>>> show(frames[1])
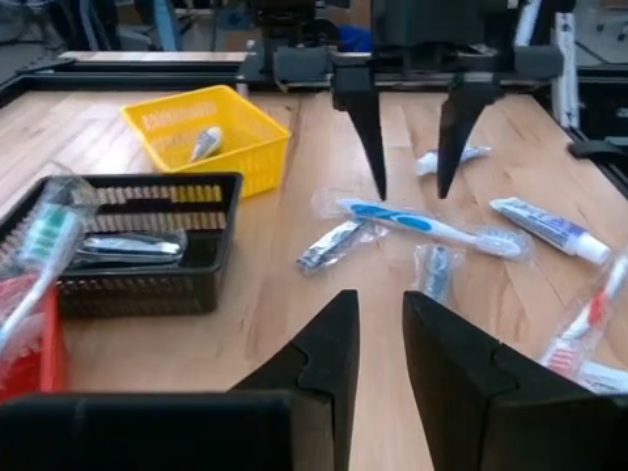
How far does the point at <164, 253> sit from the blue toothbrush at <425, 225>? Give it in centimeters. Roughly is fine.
21
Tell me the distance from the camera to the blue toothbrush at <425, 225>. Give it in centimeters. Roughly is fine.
34
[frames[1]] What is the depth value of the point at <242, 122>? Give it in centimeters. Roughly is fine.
45
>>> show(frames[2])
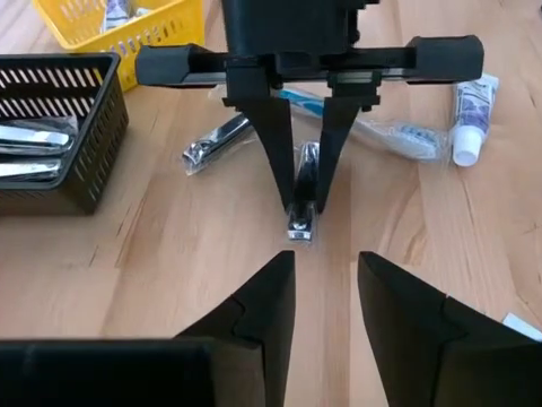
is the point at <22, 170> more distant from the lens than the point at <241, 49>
yes
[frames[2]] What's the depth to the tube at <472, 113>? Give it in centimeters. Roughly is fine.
24
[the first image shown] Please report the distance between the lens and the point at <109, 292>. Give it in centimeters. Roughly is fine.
27
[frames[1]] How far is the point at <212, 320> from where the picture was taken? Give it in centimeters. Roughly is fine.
29
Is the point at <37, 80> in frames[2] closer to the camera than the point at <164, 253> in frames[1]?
yes
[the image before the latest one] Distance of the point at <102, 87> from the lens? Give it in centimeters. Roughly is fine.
61
